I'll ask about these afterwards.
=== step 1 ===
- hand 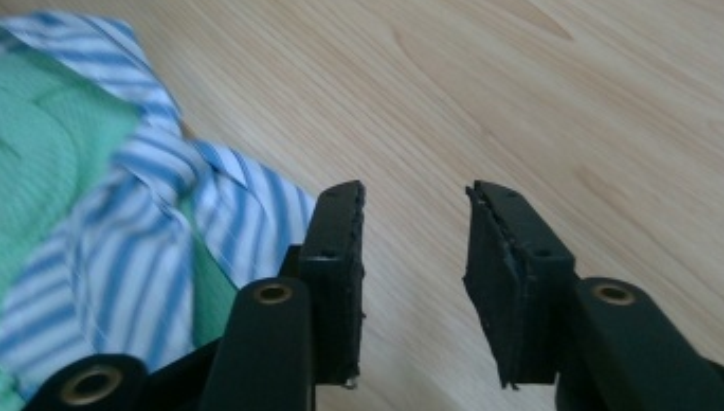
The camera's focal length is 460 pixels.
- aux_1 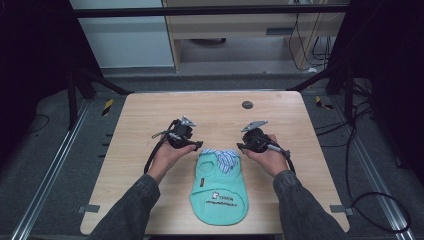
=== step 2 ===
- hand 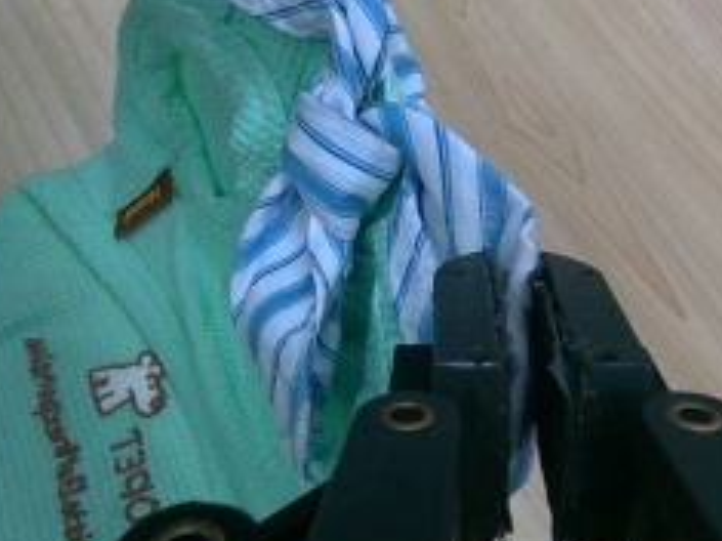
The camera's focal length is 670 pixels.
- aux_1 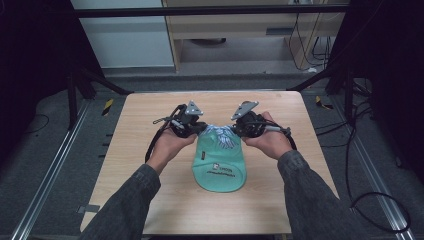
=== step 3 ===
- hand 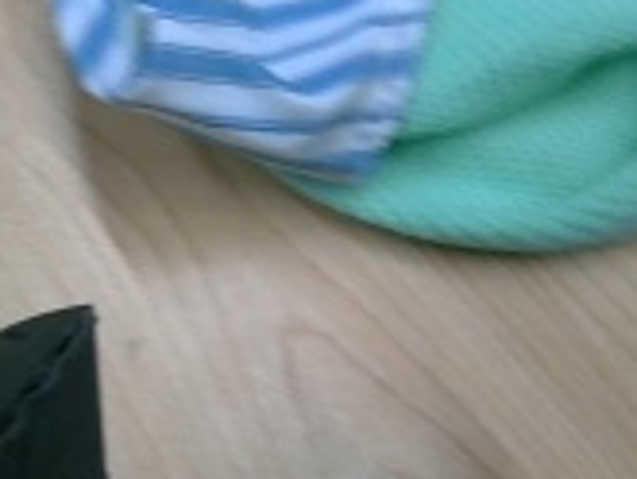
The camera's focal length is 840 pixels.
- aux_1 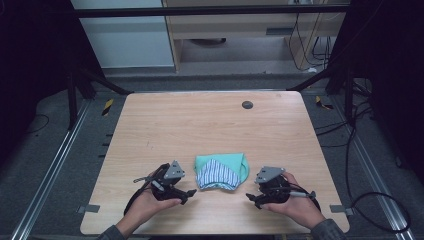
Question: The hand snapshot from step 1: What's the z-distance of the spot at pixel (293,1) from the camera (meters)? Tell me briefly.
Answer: Around 0.194 metres.

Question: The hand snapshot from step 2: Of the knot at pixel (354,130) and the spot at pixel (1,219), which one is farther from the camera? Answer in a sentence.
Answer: The spot at pixel (1,219), it's more distant.

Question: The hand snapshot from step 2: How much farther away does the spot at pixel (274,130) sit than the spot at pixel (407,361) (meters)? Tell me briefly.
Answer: Just about 0.054 metres.

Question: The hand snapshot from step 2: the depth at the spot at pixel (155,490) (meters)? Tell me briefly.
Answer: Somewhere near 0.216 metres.

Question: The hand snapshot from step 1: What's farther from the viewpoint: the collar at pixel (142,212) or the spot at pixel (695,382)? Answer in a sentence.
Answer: The collar at pixel (142,212) is more distant.

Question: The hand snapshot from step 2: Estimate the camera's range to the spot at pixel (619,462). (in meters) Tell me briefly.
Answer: 0.071 metres from the camera.

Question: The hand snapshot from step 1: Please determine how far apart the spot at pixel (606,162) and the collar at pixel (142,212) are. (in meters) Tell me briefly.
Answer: About 0.158 metres.

